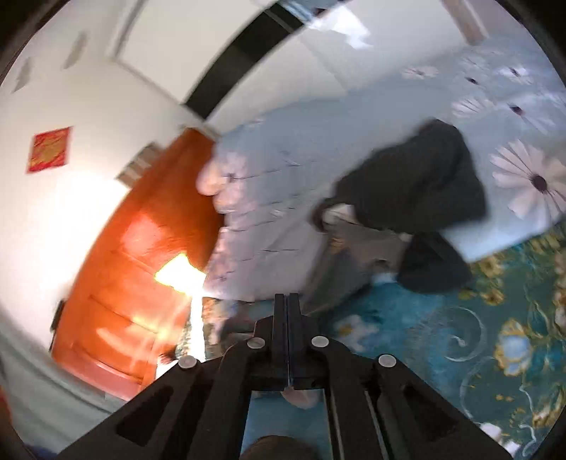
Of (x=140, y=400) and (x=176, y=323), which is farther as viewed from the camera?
(x=176, y=323)

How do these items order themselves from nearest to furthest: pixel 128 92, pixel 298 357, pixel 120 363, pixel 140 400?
pixel 140 400 → pixel 298 357 → pixel 120 363 → pixel 128 92

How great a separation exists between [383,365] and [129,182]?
131.1cm

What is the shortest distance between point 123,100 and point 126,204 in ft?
2.453

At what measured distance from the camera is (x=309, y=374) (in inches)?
2.48

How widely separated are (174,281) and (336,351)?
1060 millimetres

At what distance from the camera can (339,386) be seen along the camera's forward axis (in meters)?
0.052

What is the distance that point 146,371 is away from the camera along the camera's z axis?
0.772m

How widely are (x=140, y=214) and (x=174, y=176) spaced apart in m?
0.283

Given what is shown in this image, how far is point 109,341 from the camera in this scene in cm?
68.8

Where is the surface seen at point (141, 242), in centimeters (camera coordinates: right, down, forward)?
(-67.8, -0.1, 88.2)

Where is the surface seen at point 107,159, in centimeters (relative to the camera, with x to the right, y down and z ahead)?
(-97.9, -47.1, 84.9)

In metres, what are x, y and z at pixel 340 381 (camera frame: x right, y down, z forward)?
(0.017, 0.041, 0.054)

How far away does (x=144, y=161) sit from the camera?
99.6 centimetres

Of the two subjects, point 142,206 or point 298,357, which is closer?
point 298,357

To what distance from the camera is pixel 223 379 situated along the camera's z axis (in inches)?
2.15

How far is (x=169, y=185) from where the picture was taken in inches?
39.75

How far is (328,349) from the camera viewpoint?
70 mm

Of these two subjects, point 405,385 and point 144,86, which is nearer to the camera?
point 405,385

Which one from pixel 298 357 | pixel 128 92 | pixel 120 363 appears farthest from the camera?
pixel 128 92

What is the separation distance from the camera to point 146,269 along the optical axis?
2.900ft

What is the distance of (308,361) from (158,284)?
1042mm

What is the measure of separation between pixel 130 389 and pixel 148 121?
4.938ft
